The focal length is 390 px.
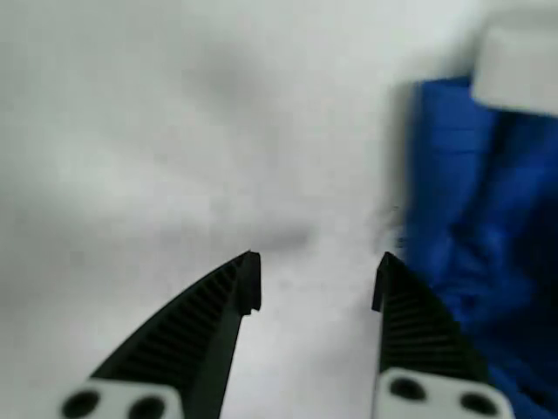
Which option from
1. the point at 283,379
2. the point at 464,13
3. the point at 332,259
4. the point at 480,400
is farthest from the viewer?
the point at 283,379

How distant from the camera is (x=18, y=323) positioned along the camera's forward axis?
0.178 m

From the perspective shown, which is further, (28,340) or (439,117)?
(28,340)

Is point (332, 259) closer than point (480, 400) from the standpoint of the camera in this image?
No

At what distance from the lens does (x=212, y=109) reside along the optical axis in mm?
128

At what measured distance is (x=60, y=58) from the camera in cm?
11.9

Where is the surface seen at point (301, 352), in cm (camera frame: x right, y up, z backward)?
(1.1, -6.9, -19.2)

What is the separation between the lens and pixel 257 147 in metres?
0.136

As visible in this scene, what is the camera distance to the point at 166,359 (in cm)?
8.6

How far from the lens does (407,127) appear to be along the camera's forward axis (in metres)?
0.133

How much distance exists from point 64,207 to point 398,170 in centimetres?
12.3

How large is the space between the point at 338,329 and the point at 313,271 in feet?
0.123

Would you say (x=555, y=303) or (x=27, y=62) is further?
(x=555, y=303)

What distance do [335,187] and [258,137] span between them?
3.4 centimetres

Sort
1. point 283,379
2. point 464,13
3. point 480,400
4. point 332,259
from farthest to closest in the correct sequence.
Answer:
point 283,379, point 332,259, point 464,13, point 480,400

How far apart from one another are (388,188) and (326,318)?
0.069 metres

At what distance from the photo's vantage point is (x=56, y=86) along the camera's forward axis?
12.3 cm

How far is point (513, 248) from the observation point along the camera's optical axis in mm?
162

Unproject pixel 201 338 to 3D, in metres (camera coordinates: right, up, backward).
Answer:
(-0.018, -0.030, -0.094)

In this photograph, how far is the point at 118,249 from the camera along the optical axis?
0.157m

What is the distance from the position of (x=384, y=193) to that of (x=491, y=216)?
43 mm

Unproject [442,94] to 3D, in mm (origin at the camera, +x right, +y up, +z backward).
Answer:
(52, 37, -125)

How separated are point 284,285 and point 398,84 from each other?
92 millimetres
